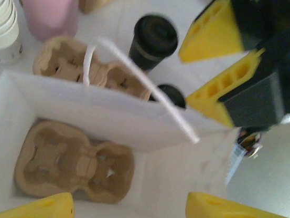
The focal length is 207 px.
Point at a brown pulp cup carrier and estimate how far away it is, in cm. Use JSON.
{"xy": [74, 160], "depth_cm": 33.4}
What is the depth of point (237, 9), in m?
0.17
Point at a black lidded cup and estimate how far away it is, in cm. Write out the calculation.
Location: (153, 39)
Edge pixels: (137, 21), (164, 58)
Size in the image = √((164 - 137)² + (58 - 21)²) = 46 px
Physical size ≈ 8.3 cm
Depth = focal length × physical size / size in the image = 207 × 8.3 / 46 = 37.4 cm
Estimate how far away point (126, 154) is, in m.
0.38
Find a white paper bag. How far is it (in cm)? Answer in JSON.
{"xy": [116, 115], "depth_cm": 22.8}
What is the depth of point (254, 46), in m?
0.20
